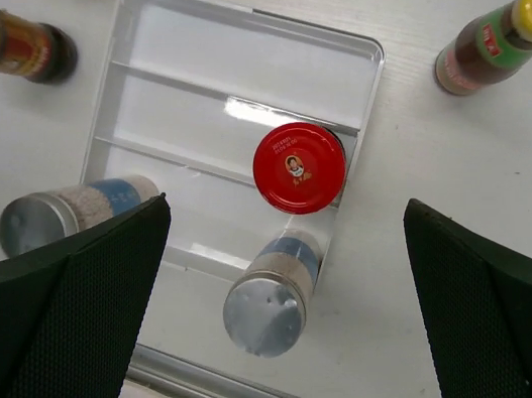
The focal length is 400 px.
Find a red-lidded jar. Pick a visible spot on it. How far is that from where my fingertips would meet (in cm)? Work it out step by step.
Where the fingertips would meet: pixel (285, 206), depth ≈ 14.9 cm
Red-lidded jar: pixel (300, 160), depth ≈ 27.9 cm
Forward = object depth - fingertip depth = 27.9 - 14.9 = 13.0 cm
Right of the fingertips ≈ 0.5 cm
Down from the fingertips ≈ -1.8 cm
Distance = √(forward² + right² + down²) = √(13.0² + 0.5² + (-1.8)²) = 13.1 cm
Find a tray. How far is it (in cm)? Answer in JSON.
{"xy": [204, 76], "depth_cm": 42.1}
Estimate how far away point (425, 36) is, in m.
0.398
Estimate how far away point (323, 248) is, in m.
0.420
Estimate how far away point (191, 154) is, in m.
0.429
